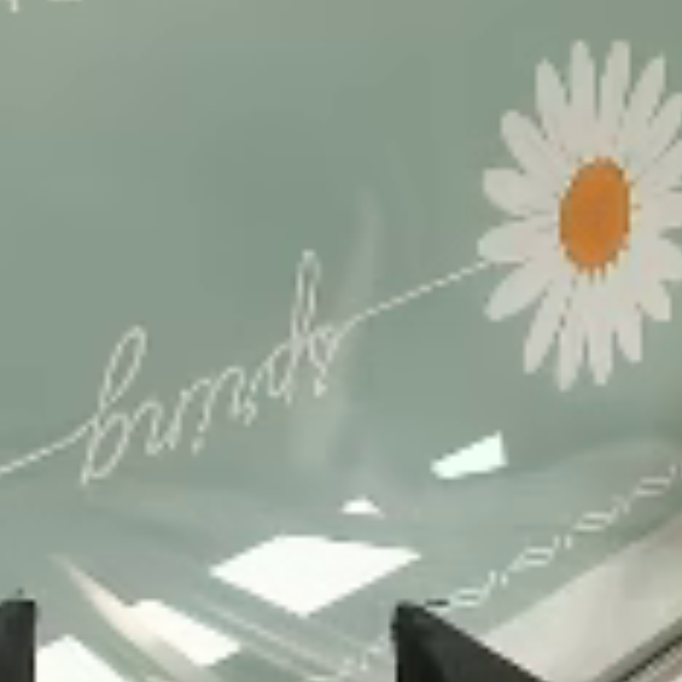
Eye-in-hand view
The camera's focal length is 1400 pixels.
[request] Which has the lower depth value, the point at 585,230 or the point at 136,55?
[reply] the point at 136,55
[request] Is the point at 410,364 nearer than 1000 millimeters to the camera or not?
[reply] yes
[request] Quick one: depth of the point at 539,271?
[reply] ~482 millimeters
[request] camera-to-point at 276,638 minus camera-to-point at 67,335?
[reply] ~60 millimeters
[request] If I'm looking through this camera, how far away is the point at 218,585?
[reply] ~407 millimeters
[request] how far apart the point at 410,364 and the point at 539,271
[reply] ~65 millimeters
